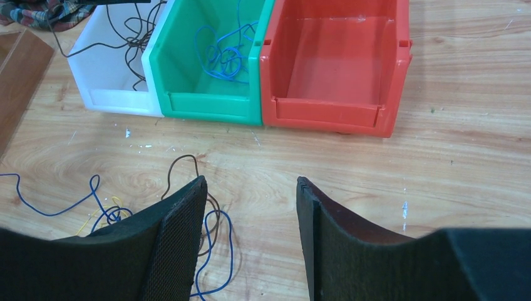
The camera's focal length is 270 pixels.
- Should a centred tool travel towards or away from the right side of the frame to grab the white plastic bin seen at <104, 78>?
A: towards
B: away from
- B
- On which side should I place a label so it sits over the white plastic bin seen at <104, 78>, right or left?
A: left
B: right
- A
